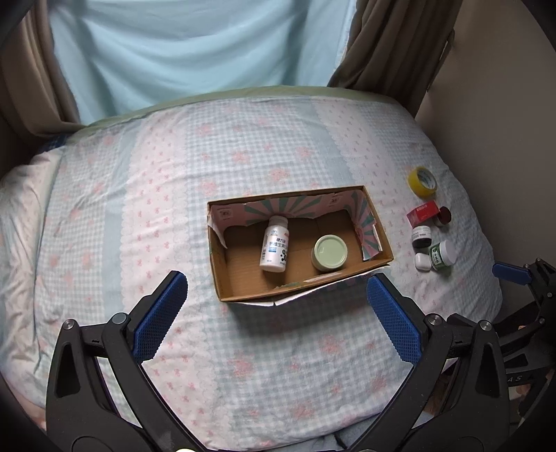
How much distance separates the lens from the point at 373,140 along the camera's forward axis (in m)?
0.621

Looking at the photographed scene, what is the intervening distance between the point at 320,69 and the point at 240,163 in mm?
741

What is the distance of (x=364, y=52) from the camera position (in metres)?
0.614

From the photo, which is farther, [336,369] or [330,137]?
[330,137]

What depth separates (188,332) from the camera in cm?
33.5

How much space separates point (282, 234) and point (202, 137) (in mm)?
367

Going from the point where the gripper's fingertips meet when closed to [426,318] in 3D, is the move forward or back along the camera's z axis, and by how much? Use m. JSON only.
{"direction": "back", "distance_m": 0.067}

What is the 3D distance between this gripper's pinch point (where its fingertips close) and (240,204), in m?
0.256

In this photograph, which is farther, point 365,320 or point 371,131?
point 371,131

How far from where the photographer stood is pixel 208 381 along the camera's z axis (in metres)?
0.292

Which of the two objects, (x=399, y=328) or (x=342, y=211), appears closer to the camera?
(x=399, y=328)

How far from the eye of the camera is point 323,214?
47.7 centimetres

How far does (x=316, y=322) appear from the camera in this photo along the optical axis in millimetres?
371

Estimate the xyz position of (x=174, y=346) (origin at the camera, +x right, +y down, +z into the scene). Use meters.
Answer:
(-0.198, 0.255, 0.316)

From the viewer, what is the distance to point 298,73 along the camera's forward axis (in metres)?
0.876

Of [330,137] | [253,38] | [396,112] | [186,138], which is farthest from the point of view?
[396,112]

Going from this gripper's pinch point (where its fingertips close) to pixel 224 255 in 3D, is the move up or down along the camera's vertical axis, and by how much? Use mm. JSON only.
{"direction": "down", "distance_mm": 47}

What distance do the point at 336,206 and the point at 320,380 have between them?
0.371 meters

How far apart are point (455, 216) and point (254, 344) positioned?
691 mm

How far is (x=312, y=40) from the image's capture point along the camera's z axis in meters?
0.713

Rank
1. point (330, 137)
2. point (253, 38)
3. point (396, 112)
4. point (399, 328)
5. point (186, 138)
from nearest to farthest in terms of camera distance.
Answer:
point (399, 328) < point (186, 138) < point (330, 137) < point (253, 38) < point (396, 112)

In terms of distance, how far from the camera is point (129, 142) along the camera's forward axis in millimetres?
522

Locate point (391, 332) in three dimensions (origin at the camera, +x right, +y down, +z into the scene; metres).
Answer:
(0.052, 0.055, 0.077)

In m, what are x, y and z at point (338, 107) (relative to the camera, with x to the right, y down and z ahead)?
(0.216, -0.375, 0.674)

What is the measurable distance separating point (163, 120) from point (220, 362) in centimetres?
67.7

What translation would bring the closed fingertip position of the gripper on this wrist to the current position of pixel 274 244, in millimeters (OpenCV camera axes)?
(-5, 23, 260)

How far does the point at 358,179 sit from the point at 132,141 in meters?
0.678
